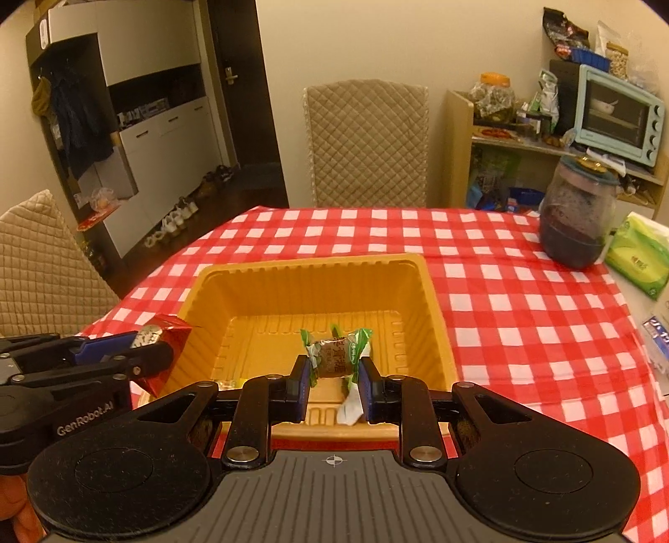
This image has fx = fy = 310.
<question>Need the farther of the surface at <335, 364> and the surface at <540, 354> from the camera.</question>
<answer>The surface at <540, 354>.</answer>
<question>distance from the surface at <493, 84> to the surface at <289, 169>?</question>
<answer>~96.5 centimetres.</answer>
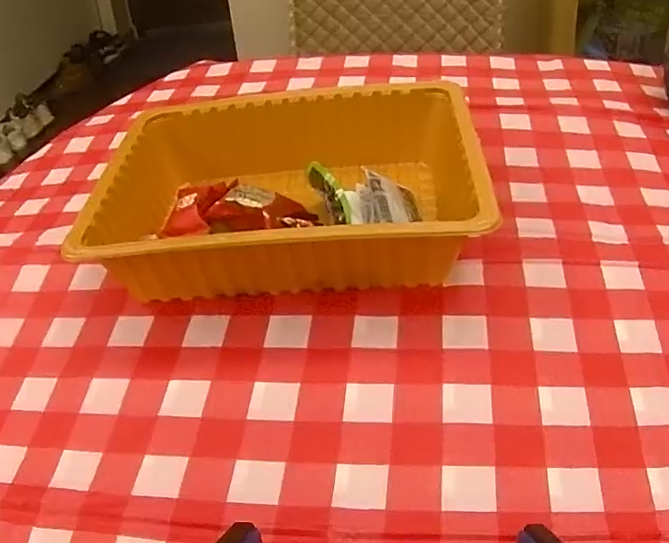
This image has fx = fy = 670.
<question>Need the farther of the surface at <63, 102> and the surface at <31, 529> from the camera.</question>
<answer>The surface at <63, 102>.</answer>
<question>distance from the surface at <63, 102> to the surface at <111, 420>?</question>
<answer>~275.6 centimetres.</answer>
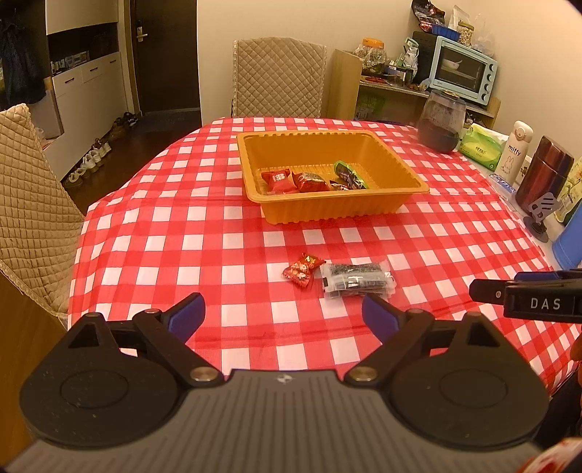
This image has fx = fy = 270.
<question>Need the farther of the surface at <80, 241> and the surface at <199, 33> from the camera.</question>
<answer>The surface at <199, 33>.</answer>
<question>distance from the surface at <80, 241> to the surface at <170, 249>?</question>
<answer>~18.7 centimetres.</answer>
